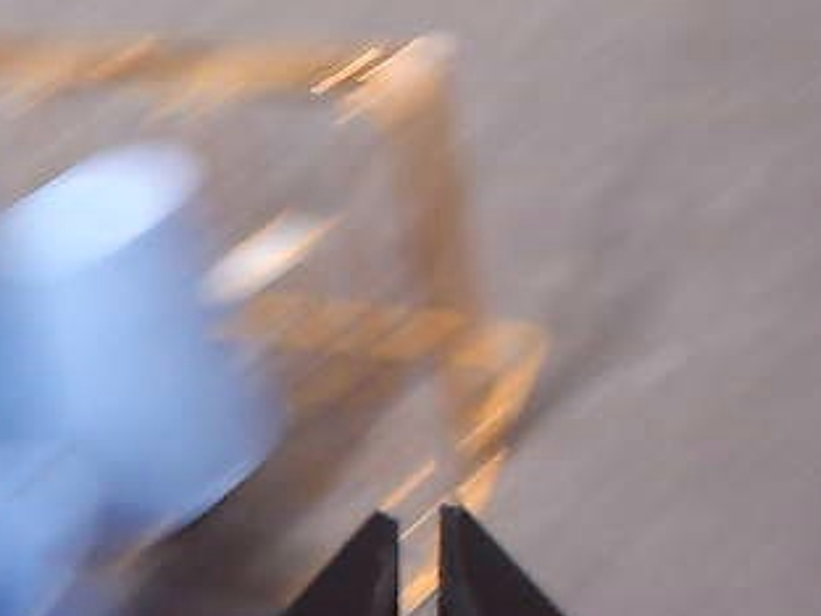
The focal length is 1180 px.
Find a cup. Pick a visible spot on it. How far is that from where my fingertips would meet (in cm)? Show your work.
Where the fingertips would meet: at (422, 552), depth ≈ 12.3 cm
Cup: at (124, 369), depth ≈ 34.6 cm
Ahead = object depth - fingertip depth = 34.6 - 12.3 = 22.3 cm
Right of the fingertips ≈ -8.5 cm
Down from the fingertips ≈ 0.0 cm
Total distance = √(ahead² + right² + down²) = √(22.3² + (-8.5)² + 0.0²) = 23.9 cm
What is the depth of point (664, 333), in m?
0.425
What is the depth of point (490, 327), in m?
0.447
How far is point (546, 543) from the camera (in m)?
0.381
